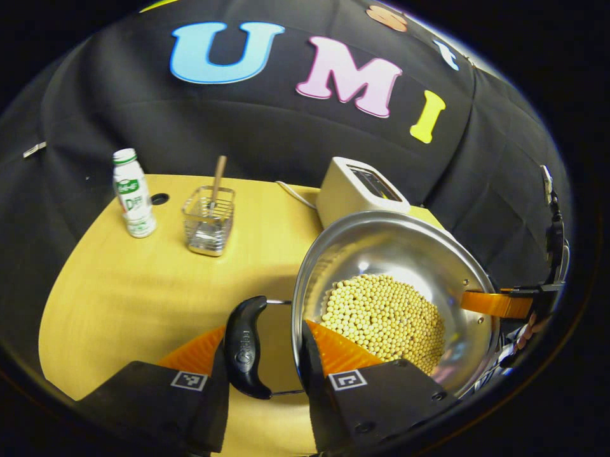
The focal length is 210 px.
Say how much deeper the wooden-handled utensil seen at x=218, y=178 sits than the yellow wooden table seen at x=129, y=292.
A) 9 cm B) 19 cm C) 27 cm D) 13 cm

D) 13 cm

I want to know how far the pot seen at x=370, y=254 is from the camera.
A) 110 cm B) 236 cm C) 52 cm D) 24 cm

D) 24 cm

Depth to the green cap seen at x=126, y=156, please.
A) 89 cm B) 10 cm C) 43 cm D) 21 cm

D) 21 cm

Distance from camera to the white toaster seen at x=357, y=187: does it exceed 15 cm?
A) Yes B) No

A) Yes

Distance of the spot at x=340, y=95 from the lens?
A) 106 cm B) 51 cm C) 24 cm

B) 51 cm

